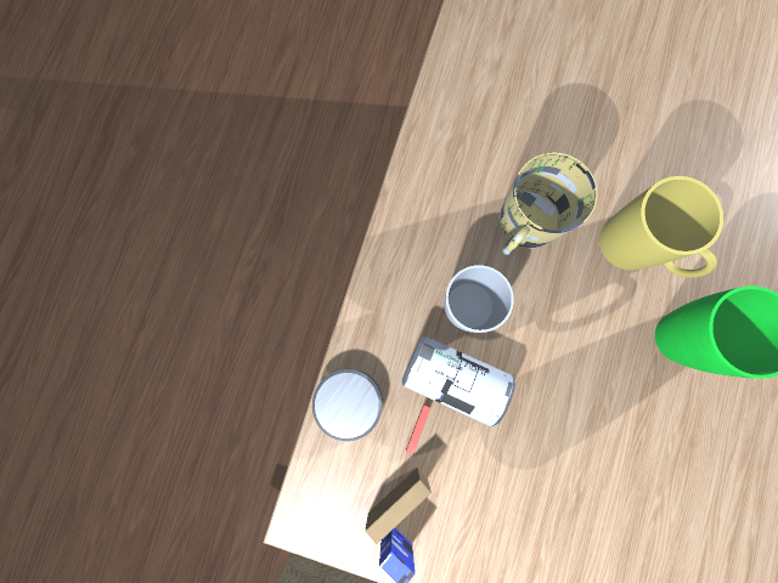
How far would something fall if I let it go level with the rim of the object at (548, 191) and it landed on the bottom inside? 10.7 cm.
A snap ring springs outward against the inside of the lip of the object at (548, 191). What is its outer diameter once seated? 8.9 cm.
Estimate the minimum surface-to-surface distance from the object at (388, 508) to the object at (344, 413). 7.3 cm.
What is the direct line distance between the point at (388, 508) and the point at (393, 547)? 3.9 cm.
